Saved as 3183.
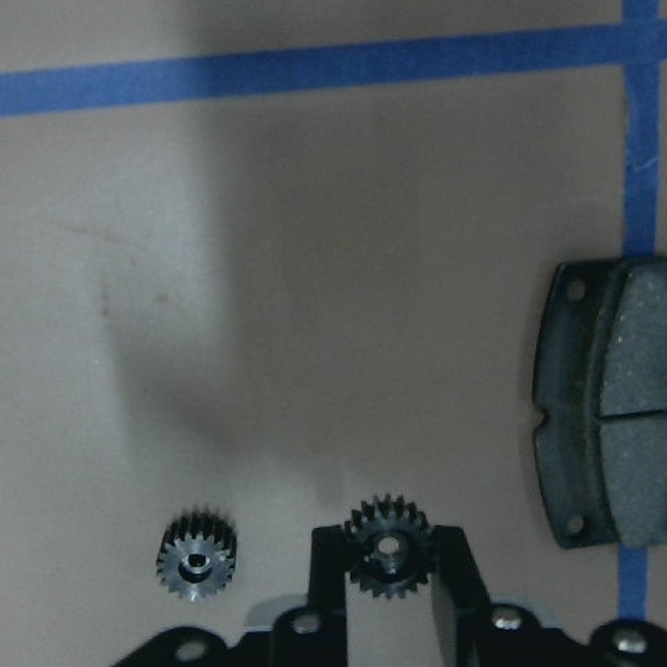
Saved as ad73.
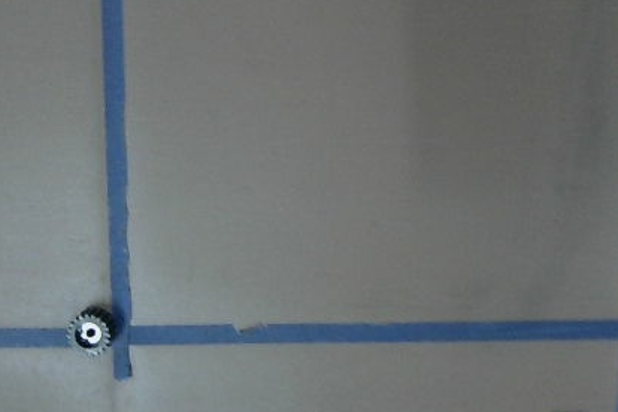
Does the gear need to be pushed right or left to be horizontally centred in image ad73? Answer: right
